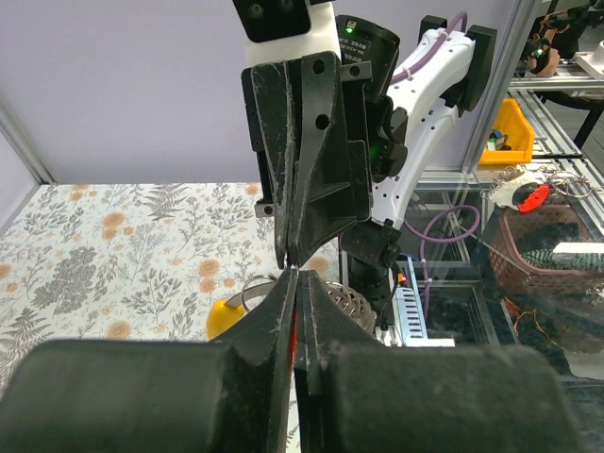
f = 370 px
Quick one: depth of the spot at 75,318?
Depth: 0.621 m.
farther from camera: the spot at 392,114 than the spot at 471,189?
No.
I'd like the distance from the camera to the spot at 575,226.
Approximately 0.726 m.
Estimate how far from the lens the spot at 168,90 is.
I'd estimate 0.744 m.
